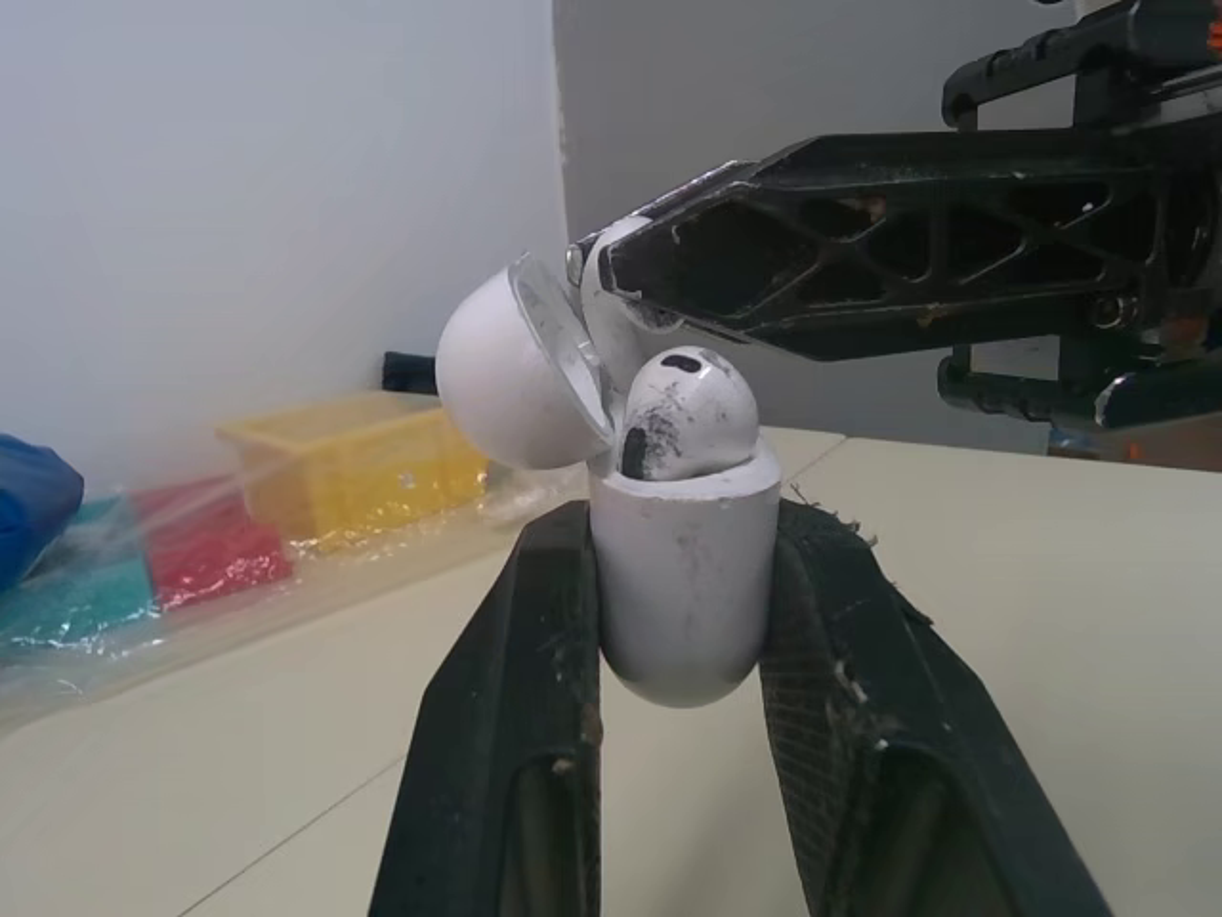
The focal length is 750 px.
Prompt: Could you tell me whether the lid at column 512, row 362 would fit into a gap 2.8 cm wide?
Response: yes

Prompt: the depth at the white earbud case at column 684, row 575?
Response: ~7.4 cm

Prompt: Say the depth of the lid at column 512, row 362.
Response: ~7.3 cm

